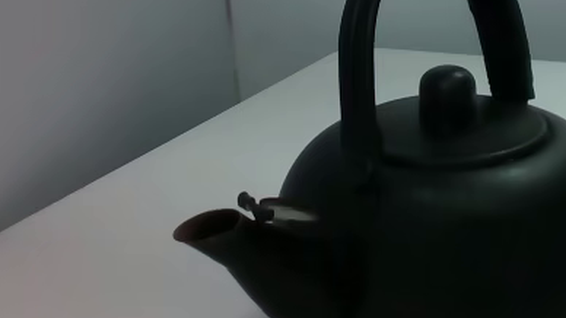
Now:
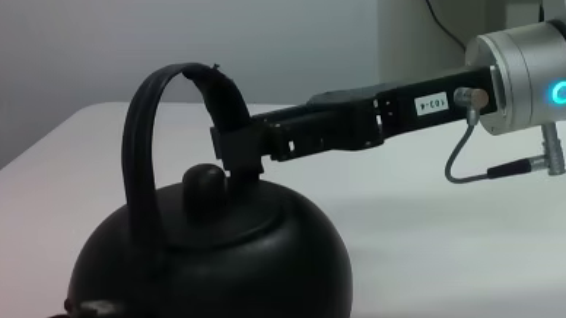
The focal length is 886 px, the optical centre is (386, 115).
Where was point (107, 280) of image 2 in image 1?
[311, 194]
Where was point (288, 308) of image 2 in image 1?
[540, 261]
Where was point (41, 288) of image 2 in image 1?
hidden
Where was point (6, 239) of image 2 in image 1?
[238, 166]
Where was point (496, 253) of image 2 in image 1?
out of view
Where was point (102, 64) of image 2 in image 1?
hidden
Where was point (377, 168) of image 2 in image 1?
out of view
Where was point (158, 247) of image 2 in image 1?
[375, 155]
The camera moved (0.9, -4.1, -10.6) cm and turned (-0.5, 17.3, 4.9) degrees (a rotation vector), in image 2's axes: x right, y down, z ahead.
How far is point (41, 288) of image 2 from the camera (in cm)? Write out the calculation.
Match in image 1: hidden, so can't triangulate
Estimated depth ≈ 52.8 cm
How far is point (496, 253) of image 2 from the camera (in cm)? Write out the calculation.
Match in image 1: out of view, so can't triangulate
Estimated depth ≈ 54.9 cm
